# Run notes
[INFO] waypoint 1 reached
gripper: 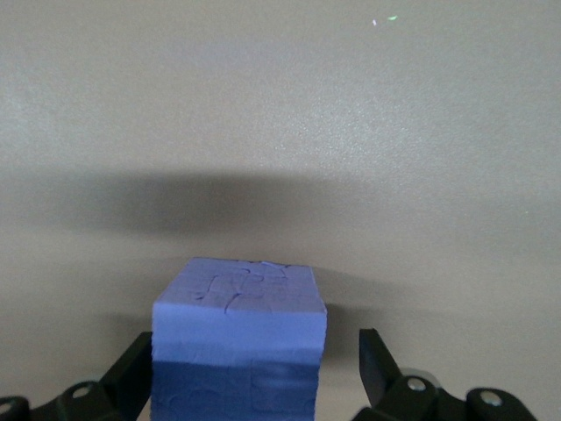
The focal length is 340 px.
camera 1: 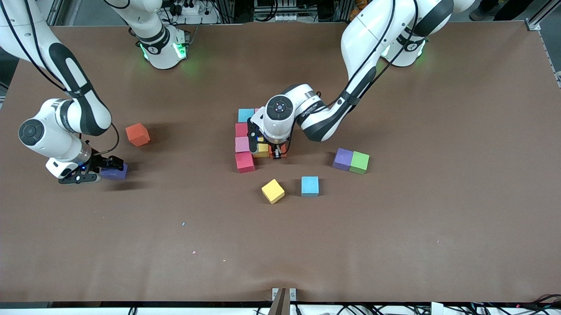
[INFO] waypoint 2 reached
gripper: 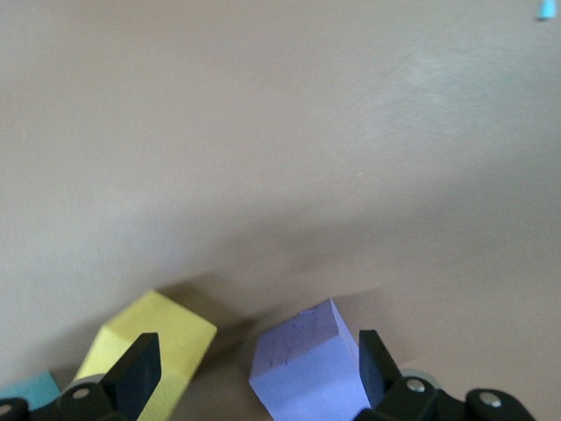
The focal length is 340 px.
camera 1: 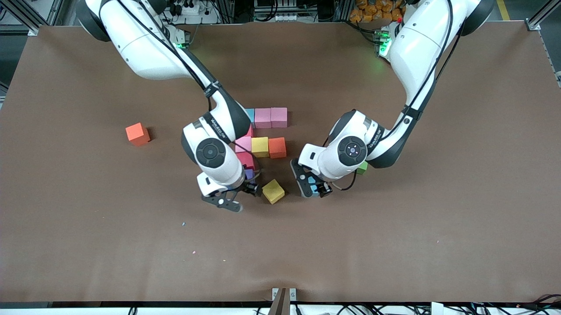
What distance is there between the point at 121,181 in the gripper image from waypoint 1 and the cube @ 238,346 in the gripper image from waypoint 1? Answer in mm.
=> 102 mm.
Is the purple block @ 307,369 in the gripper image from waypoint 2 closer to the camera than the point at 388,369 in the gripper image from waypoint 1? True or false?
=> False.
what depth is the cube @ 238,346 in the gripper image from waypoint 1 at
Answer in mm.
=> 116 mm.
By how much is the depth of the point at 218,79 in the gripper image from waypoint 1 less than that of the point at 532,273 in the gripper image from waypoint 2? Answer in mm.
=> 76 mm.
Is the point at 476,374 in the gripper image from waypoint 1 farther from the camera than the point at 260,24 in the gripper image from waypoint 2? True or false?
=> False.
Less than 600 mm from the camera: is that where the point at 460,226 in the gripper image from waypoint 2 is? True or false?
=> True.
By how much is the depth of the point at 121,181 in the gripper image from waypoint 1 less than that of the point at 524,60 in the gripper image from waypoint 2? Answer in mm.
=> 54 mm.
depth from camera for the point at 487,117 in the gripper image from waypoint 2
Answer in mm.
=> 227 mm.
